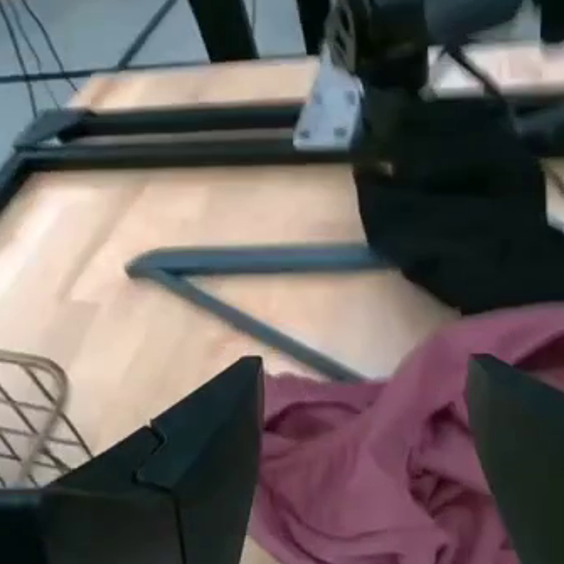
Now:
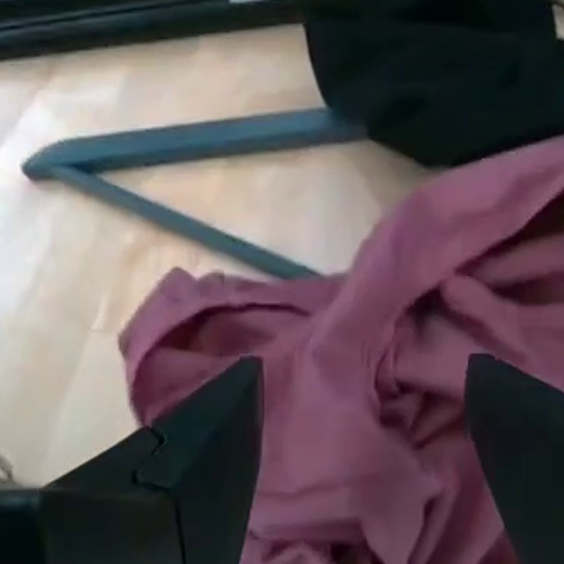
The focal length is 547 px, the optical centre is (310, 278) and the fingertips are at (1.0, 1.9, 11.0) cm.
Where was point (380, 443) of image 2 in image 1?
[409, 507]
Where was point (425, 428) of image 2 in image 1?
[437, 501]
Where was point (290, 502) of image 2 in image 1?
[348, 543]
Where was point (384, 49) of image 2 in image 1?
[416, 210]
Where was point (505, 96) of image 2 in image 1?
[501, 266]
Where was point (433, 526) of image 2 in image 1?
out of view
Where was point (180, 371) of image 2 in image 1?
[270, 450]
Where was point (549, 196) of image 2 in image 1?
[521, 352]
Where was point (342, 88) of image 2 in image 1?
[381, 238]
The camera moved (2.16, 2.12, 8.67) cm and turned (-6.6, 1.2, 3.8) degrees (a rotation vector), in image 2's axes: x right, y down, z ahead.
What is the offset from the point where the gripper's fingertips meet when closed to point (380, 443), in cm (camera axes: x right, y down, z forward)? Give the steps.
Match in image 1: (409, 507)
Lens distortion: small
Corrected for the turn = (409, 507) rotated by (6.6, -1.2, -3.8) degrees = (406, 429)
Shift in x = 406 - 380 = 26 px
Pixels from centre = 406 - 310 = 96 px
Depth = (focal length * move right - pixels from centre * move ahead) / shift = (547 * 2.16 - 96 * 8.67) / 26 = (1181.52 - 832.32) / 26 = 349.2 / 26 = 13.4 cm
Right of the camera = (x - centre x) * depth / focal length = (380 - 310) * 13.4 / 547 = 1.7 cm
Down from the camera = (y - centre y) * depth / focal length = (443 - 278) * 13.4 / 547 = 4.0 cm
From the fingertips = (right, down, depth) - fingertips = (1.7, 4.0, 13.4) - (1.0, 1.9, 11.0) = (0.7, 2.1, 2.4) cm
If I closed now, would that point be between the fingertips? no
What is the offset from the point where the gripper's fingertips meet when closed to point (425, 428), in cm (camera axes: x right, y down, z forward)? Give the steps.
Match in image 1: (437, 501)
Lens distortion: small
Corrected for the turn = (437, 501) rotated by (6.6, -1.2, -3.8) degrees = (432, 422)
Shift in x = 432 - 425 = 7 px, too small to triangulate
Depth by eye ~ 14.9 cm
Right of the camera = (x - centre x) * depth / focal length = (425 - 310) * 14.9 / 547 = 3.1 cm
Down from the camera = (y - centre y) * depth / focal length = (428 - 278) * 14.9 / 547 = 4.1 cm
From the fingertips = (right, down, depth) - fingertips = (3.1, 4.1, 14.9) - (1.0, 1.9, 11.0) = (2.1, 2.2, 3.9) cm
If I closed now, would that point be between the fingertips? no
